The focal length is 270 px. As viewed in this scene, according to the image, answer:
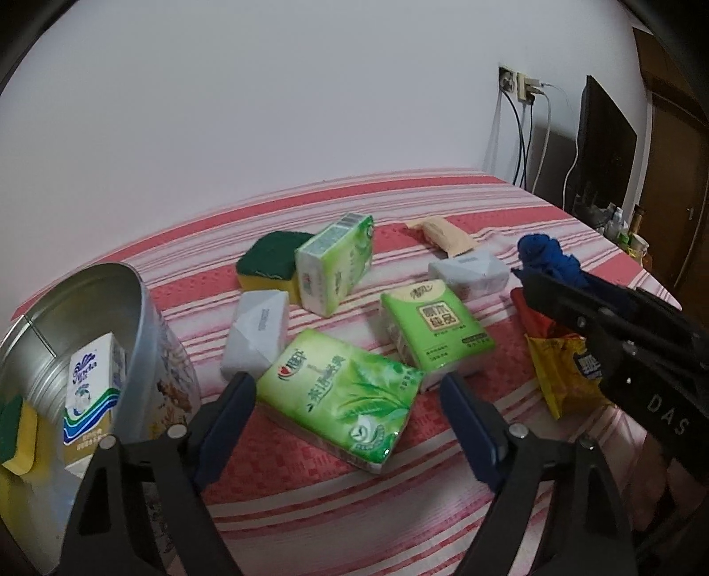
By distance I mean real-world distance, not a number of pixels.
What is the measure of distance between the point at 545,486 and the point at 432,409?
8.9cm

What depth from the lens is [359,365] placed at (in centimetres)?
13.6

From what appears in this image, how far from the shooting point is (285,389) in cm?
12.8

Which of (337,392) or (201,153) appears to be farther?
(201,153)

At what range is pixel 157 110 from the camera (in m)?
0.270

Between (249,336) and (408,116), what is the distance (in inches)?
21.68

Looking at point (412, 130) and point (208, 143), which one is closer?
point (208, 143)

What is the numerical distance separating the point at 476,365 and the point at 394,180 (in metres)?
0.408

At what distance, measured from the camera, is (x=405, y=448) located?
0.129 meters

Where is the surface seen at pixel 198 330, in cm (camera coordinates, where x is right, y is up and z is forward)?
(-11.9, -2.1, 19.9)

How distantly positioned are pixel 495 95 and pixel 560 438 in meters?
0.811

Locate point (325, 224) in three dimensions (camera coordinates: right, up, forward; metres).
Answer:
(-0.025, 0.097, 0.326)

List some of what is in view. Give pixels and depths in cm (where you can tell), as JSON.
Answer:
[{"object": "round metal tin", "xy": [146, 320]}, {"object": "white tissue pack", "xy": [258, 336], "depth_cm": 15.6}, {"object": "striped bedspread", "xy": [443, 509], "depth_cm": 10.0}, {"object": "green tea-leaf tissue pack", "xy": [341, 399], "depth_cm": 12.2}, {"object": "lighter green tissue pack", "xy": [437, 328], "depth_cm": 16.2}, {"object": "beige wrapped snack", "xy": [443, 234], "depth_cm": 26.8}]

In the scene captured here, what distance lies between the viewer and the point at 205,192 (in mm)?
406

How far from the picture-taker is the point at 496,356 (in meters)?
0.169

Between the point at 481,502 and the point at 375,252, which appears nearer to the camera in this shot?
the point at 481,502

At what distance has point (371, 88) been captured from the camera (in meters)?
0.400

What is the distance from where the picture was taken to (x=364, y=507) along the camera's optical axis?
0.106 meters
